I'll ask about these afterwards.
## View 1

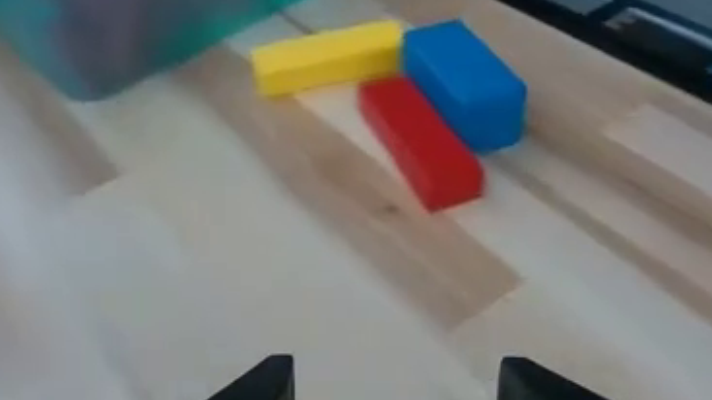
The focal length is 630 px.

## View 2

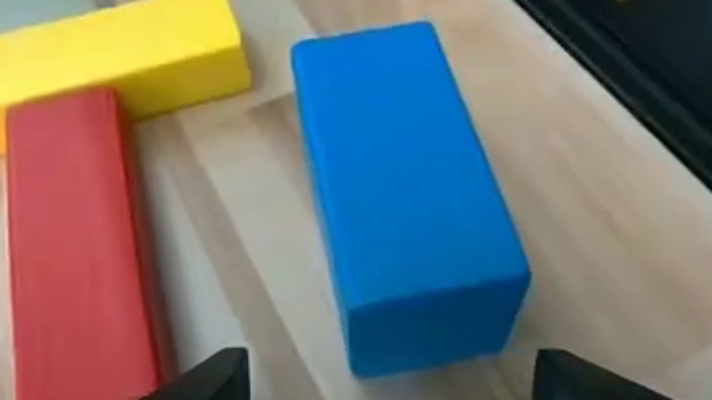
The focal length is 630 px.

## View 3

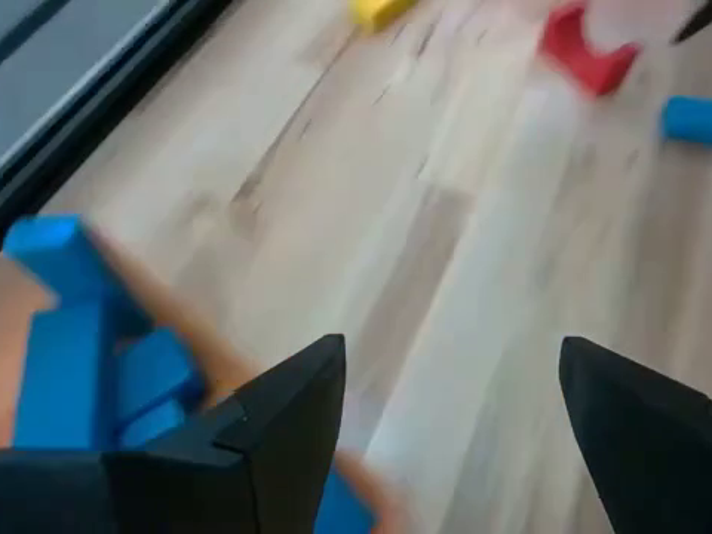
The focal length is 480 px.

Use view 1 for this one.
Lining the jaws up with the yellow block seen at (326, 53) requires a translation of 1.7 cm left and 5.0 cm up.
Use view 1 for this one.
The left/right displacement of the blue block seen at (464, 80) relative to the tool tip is 4.1 cm right.
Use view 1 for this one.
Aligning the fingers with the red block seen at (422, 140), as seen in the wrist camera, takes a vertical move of 1.7 cm up.
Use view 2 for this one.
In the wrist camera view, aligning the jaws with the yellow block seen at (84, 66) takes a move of 6.8 cm left and 5.0 cm up.
